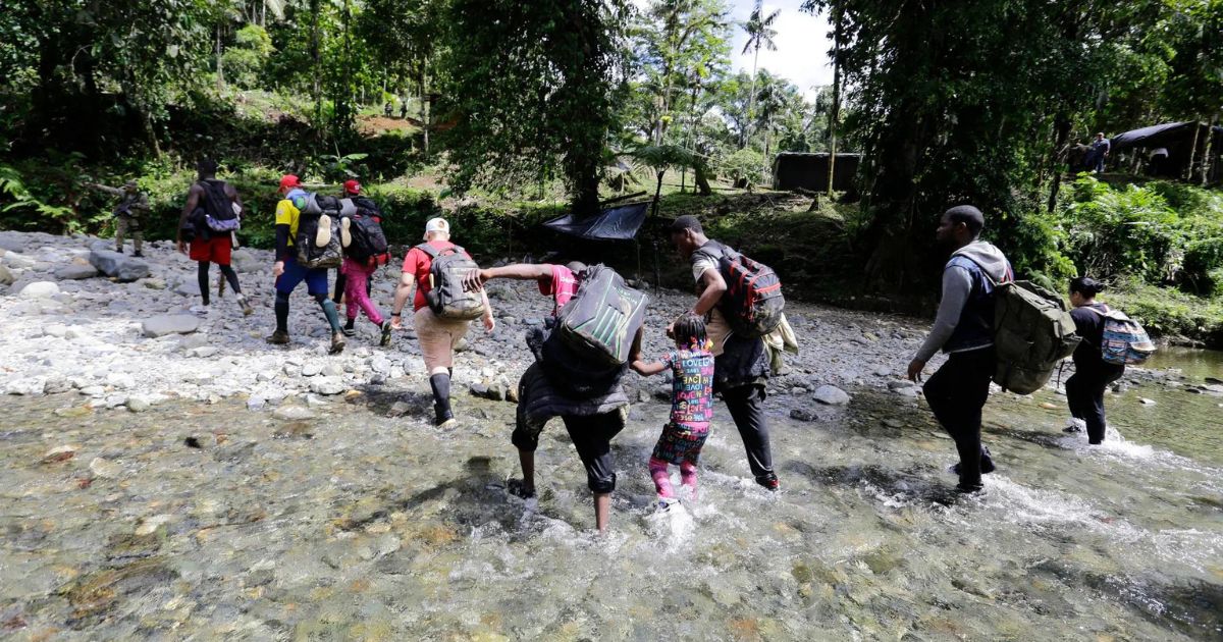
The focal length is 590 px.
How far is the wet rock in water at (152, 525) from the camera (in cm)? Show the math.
Opposite edges: (134, 533), (171, 515)
Physical size ≈ 25.7 cm
Size in pixels = √((171 − 134)² + (533 − 515)²) = 41 px
Distance from the camera = focal length × physical size / size in pixels = 590 × 25.7 / 41 = 369.8 cm
